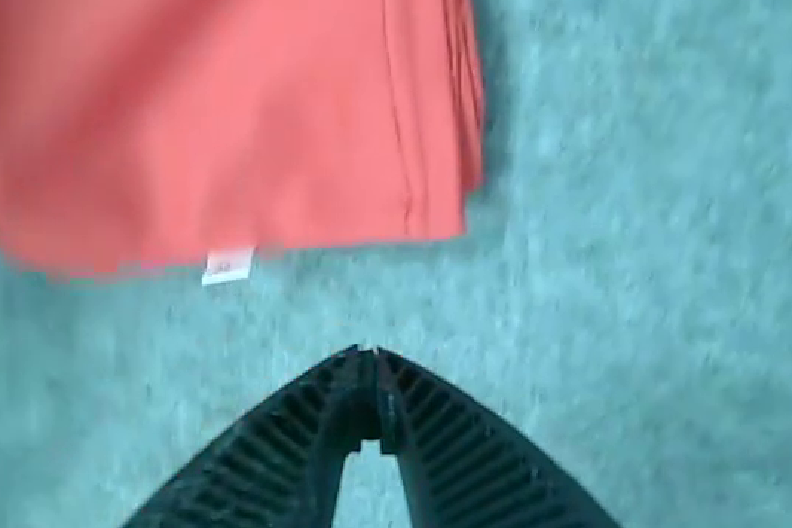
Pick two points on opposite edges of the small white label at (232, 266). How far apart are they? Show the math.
Physical size ≈ 1.6 cm
Endpoints: (204, 270), (250, 265)
Size in pixels = √((250 - 204)² + (270 - 265)²) = 46 px
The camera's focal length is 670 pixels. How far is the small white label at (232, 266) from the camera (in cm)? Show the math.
Distance = focal length × physical size / size in pixels = 670 × 1.6 / 46 = 23.3 cm
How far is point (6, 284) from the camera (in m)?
0.248
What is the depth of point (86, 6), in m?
0.203
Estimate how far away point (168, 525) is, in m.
0.085
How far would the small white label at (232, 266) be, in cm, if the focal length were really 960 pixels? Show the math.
Distance = focal length × physical size / size in pixels = 960 × 1.6 / 46 = 33.4 cm
